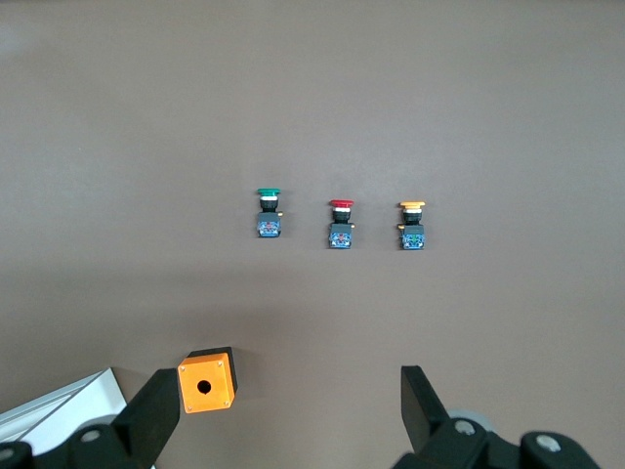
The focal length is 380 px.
From where the camera sits, does point (481,396) lie nearer than point (98,439)? Answer in JSON.
Answer: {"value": false}
Roughly how far is point (481,396) from point (477,36) in the actual scene? Give it in millimeters. Answer in JSON.
Answer: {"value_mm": 605}
How far off is point (90,166) from point (80,89)? Give it in millimeters. Answer in JSON.
Answer: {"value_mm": 127}
What distance separates point (477,36) from the camera? Give it in millimeters. Answer in JSON.
Answer: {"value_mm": 612}
I want to know how far point (582,272) is from point (98,439). Give it in millimeters. Answer in JSON.
Answer: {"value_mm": 742}
If I'm looking through this camera, how far away is point (563,269)? Give it in millimeters. Answer in JSON.
Answer: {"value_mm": 636}
Find the distance between point (80,89) and the camera. Give it in millimeters. Answer in JSON.
Answer: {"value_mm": 617}
Work out how far point (582,272) is from the camera's viewpoint. Give it in millimeters. Answer in JSON.
Answer: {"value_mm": 637}
